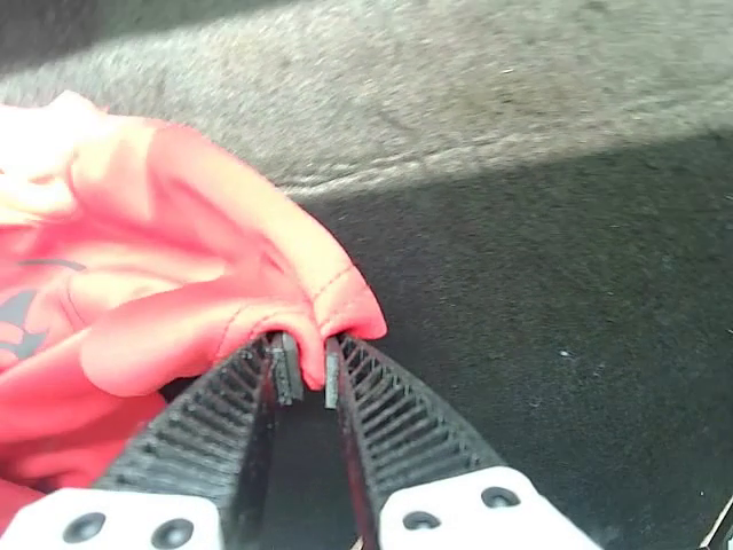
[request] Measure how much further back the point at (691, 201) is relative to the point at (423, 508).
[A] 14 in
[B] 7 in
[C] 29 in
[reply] [B] 7 in
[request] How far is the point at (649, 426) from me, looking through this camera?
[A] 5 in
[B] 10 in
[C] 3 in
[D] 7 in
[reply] [B] 10 in
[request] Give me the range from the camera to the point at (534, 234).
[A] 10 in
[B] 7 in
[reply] [A] 10 in
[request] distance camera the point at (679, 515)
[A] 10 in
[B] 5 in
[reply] [A] 10 in
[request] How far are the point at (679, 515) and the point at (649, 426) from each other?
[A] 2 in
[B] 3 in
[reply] [A] 2 in
